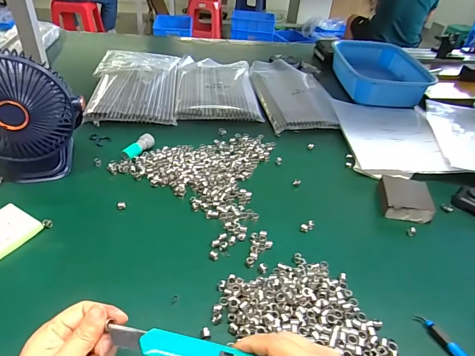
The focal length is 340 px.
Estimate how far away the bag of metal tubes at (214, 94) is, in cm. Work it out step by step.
Edges: (174, 112), (261, 112)
True size across the view ≈ 20.8 cm
Size in pixels = 261 - 174 = 87 px
Depth = focal length × true size / size in pixels = 340 × 20.8 / 87 = 81.3 cm
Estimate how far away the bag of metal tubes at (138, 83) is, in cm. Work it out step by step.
Edges: (83, 121), (192, 58)
True size across the view ≈ 28.5 cm
Size in pixels = √((192 - 83)² + (121 - 58)²) = 126 px
Depth = focal length × true size / size in pixels = 340 × 28.5 / 126 = 76.9 cm
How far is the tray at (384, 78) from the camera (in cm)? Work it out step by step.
Edges: (333, 71), (437, 78)
True size across the view ≈ 27.2 cm
Size in pixels = √((437 - 333)² + (78 - 71)²) = 104 px
Depth = focal length × true size / size in pixels = 340 × 27.2 / 104 = 88.9 cm
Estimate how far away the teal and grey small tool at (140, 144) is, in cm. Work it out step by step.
Edges: (123, 157), (152, 135)
True size across the view ≈ 6.3 cm
Size in pixels = √((152 - 123)² + (157 - 135)²) = 36 px
Depth = focal length × true size / size in pixels = 340 × 6.3 / 36 = 59.5 cm
